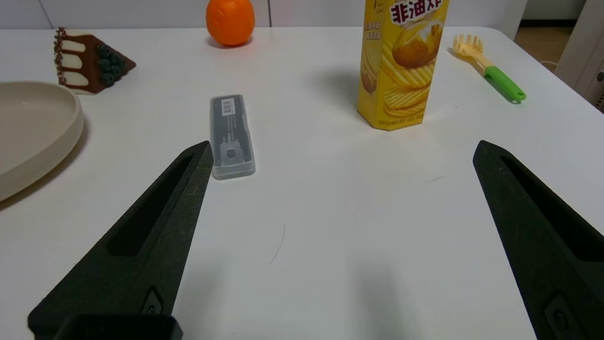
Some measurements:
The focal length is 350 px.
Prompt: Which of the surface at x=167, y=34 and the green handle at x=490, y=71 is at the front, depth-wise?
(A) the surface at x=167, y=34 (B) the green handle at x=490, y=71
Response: B

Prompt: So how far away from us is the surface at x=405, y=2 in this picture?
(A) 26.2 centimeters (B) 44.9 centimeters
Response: A

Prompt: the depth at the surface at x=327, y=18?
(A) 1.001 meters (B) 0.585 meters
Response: B

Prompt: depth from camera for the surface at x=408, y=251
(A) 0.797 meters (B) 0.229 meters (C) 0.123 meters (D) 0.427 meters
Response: B

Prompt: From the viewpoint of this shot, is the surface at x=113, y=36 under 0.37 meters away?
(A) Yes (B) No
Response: B

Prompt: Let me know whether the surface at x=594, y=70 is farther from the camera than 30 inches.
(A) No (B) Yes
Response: B

